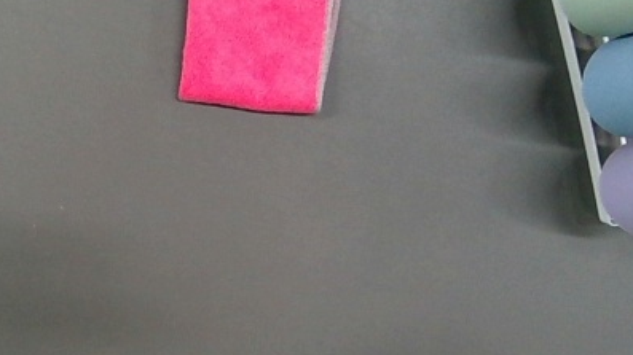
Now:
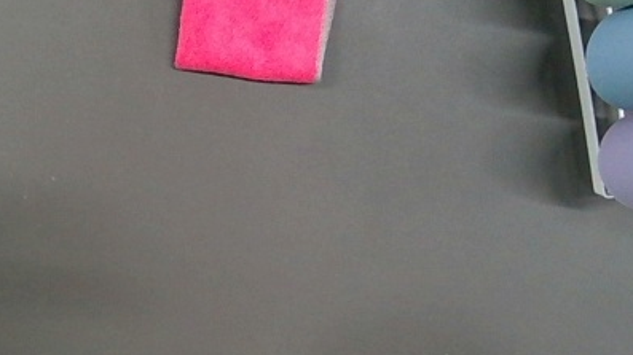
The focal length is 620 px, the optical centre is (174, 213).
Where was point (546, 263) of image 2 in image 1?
[553, 292]
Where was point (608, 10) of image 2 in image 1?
[604, 39]
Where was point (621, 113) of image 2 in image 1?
[622, 141]
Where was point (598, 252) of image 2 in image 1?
[607, 281]
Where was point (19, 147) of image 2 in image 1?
[29, 176]
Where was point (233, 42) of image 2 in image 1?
[235, 74]
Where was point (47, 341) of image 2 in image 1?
out of view
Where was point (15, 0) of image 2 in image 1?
[26, 37]
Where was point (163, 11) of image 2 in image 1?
[167, 46]
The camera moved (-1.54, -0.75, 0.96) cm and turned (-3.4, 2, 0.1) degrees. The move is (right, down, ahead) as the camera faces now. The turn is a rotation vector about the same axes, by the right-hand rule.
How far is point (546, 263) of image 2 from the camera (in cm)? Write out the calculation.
Match in image 1: (553, 292)
Lens distortion: small
Corrected for the turn = (553, 292) rotated by (3.4, -2, -0.1) degrees = (522, 253)
Parallax in x = 522 - 546 = -24 px
Pixels from centre = 522 - 174 = 348 px
Depth = (focal length × move right - pixels from centre × move ahead) / parallax = (620 × (-1.54) - 348 × 0.96) / (-24) = (-954.8 - 334.08) / (-24) = -1288.88 / (-24) = 53.7 cm
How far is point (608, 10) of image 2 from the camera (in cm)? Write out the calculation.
Match in image 1: (604, 39)
Lens distortion: small
Corrected for the turn = (604, 39) rotated by (3.4, -2, -0.1) degrees = (580, 2)
Parallax in x = 580 - 608 = -28 px
Pixels from centre = 580 - 174 = 406 px
Depth = (focal length × move right - pixels from centre × move ahead) / parallax = (620 × (-1.54) - 406 × 0.96) / (-28) = (-954.8 - 389.76) / (-28) = -1344.56 / (-28) = 48.0 cm
